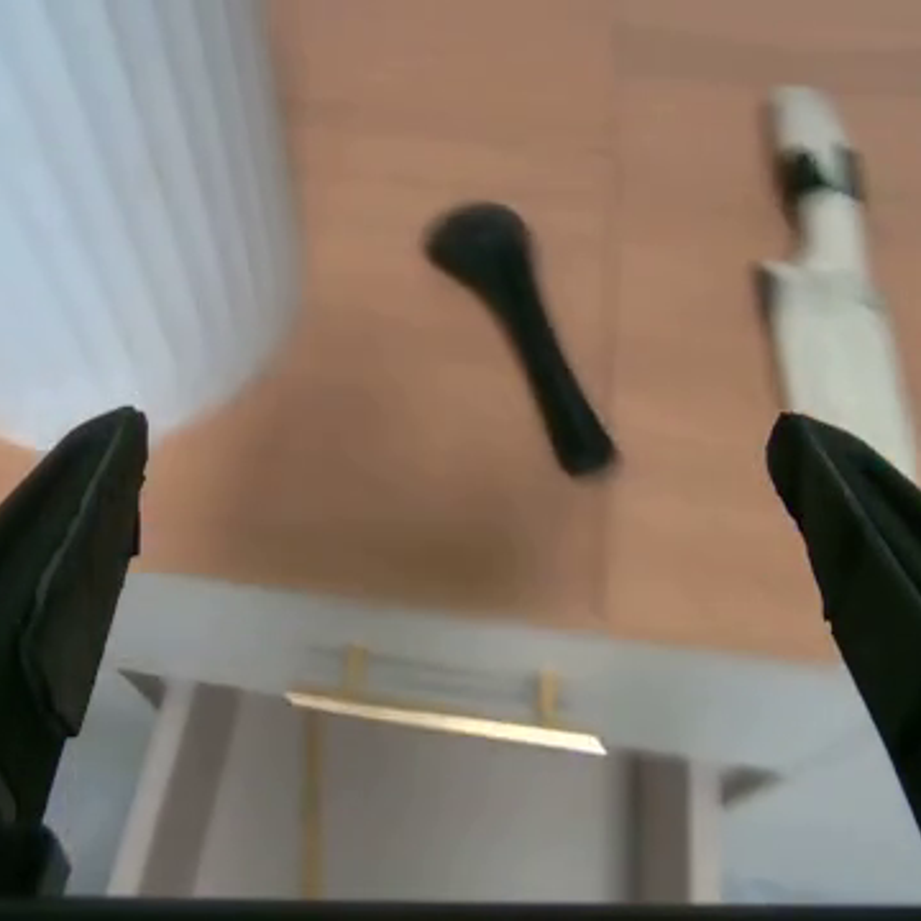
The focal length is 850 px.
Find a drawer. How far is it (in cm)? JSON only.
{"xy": [298, 804], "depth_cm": 65.1}
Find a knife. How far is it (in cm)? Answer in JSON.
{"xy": [822, 303], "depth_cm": 38.0}
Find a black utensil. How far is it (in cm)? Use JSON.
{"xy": [482, 234], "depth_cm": 37.4}
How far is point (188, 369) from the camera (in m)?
0.307
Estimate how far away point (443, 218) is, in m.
0.390
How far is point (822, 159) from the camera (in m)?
0.439
